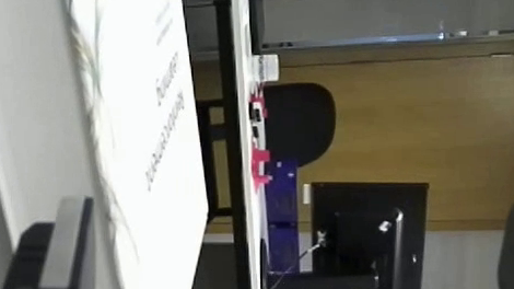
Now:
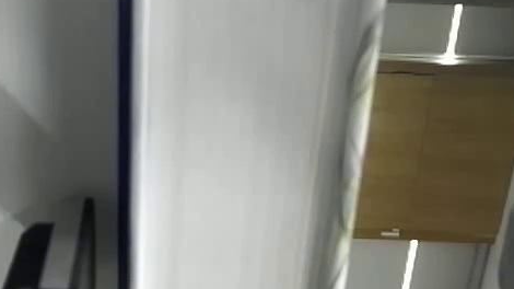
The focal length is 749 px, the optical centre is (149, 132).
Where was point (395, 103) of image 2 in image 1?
out of view
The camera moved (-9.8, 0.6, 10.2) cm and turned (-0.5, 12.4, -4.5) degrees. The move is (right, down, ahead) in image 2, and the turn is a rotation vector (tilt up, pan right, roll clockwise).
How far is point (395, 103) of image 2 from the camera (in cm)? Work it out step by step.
Same point in image 1: out of view, so can't triangulate
Estimated depth ≈ 399.5 cm
